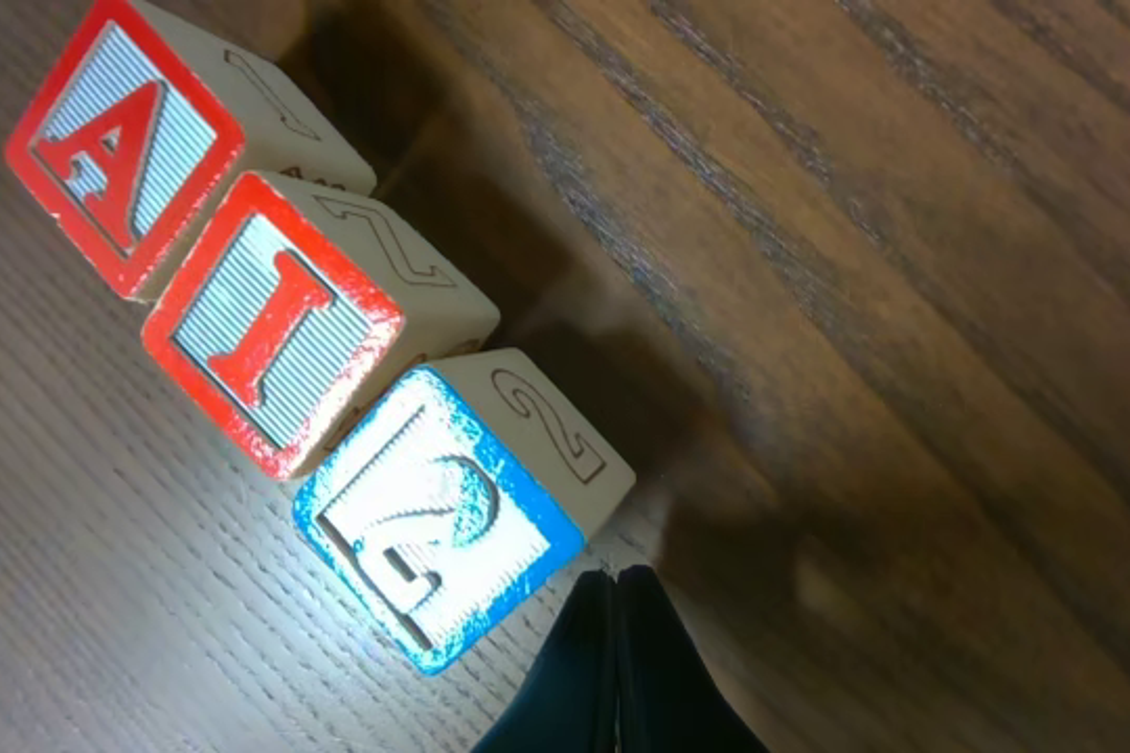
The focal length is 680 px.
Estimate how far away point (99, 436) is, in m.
0.132
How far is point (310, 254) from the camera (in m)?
0.083
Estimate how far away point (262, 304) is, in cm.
8.5
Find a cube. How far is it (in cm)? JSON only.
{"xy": [164, 111], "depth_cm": 8.6}
